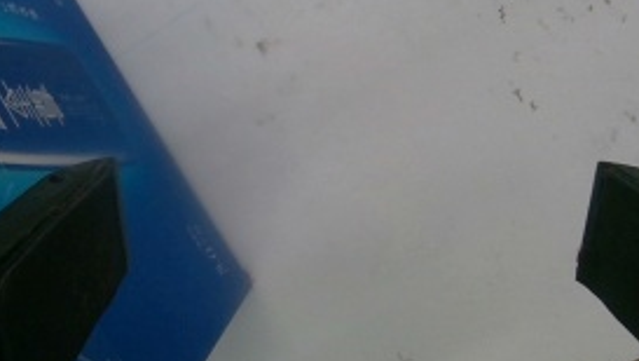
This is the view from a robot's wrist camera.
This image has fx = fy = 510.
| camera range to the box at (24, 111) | 19 centimetres. |
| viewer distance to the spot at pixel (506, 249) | 30 centimetres. |
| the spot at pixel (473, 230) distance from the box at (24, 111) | 23 centimetres. |
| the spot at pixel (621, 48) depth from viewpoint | 27 centimetres. |
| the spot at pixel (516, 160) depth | 29 centimetres. |
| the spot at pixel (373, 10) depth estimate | 28 centimetres. |
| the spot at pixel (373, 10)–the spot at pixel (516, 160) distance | 12 centimetres. |
